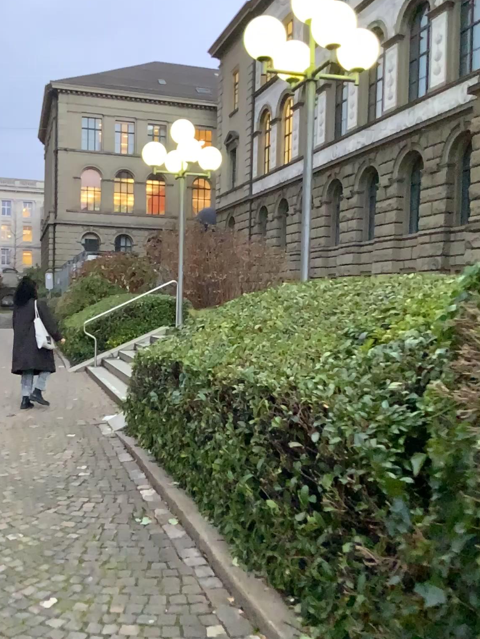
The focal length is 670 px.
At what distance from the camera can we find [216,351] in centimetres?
484

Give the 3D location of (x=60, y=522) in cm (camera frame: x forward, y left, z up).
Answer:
(423, 114, -129)

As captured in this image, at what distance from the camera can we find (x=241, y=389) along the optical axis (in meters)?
3.90

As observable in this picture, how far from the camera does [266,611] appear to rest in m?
3.00

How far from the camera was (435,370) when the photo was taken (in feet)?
9.79

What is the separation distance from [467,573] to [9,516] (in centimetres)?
328

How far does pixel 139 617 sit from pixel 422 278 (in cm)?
256

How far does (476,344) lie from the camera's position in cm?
228

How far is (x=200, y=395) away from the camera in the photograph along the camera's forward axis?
14.6 feet

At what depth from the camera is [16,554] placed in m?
3.72

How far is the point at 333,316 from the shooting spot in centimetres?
430

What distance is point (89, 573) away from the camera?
3.49 meters

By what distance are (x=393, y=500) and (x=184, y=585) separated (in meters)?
1.40

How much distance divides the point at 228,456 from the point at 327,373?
78 cm

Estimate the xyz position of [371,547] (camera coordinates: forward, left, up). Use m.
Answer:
(2.50, -0.48, -0.84)

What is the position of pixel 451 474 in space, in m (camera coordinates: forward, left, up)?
(2.22, -0.69, -0.51)
